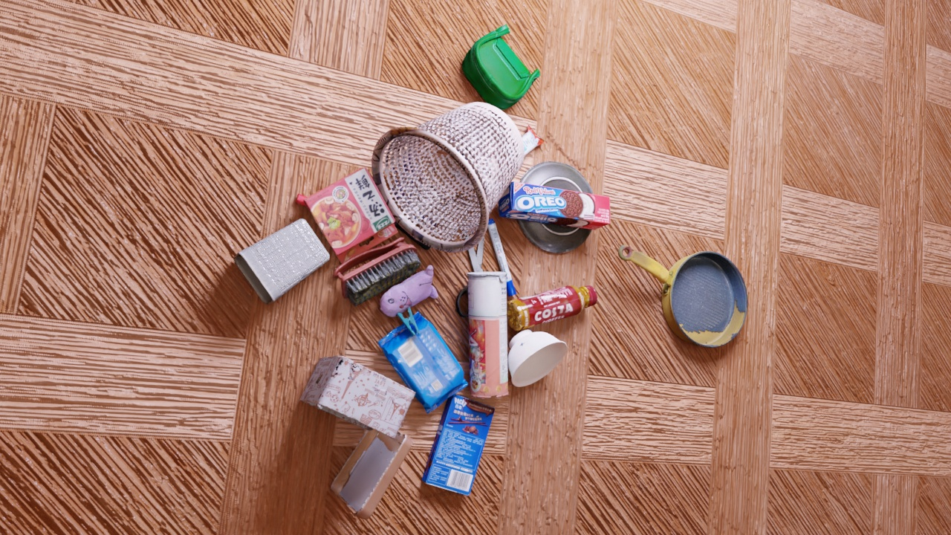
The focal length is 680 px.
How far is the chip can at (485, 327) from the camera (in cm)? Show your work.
Opposite edges: (487, 271), (489, 398)
Real size parallel to the image plane ≈ 22.0 cm
Apparent size = sqrt((489 - 487)^2 + (398 - 271)^2) = 127 px
Distance = focal length * real size / apparent size = 680 * 22.0 / 127 = 117.8 cm
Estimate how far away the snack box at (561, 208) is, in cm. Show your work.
Opposite edges: (499, 199), (610, 215)
Real size parallel to the image plane ≈ 20.5 cm
Apparent size = sqrt((610 - 499)^2 + (215 - 199)^2) = 112 px
Distance = focal length * real size / apparent size = 680 * 20.5 / 112 = 124.5 cm
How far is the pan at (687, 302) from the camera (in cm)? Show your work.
Opposite edges: (627, 246), (699, 345)
Real size parallel to the image plane ≈ 24.5 cm
Apparent size = sqrt((699 - 627)^2 + (345 - 246)^2) = 122 px
Distance = focal length * real size / apparent size = 680 * 24.5 / 122 = 136.6 cm
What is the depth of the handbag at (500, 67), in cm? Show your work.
Opposite edges: (478, 39), (519, 100)
Real size parallel to the image plane ≈ 13.5 cm
Apparent size = sqrt((519 - 478)^2 + (100 - 39)^2) = 73 px
Distance = focal length * real size / apparent size = 680 * 13.5 / 73 = 125.8 cm
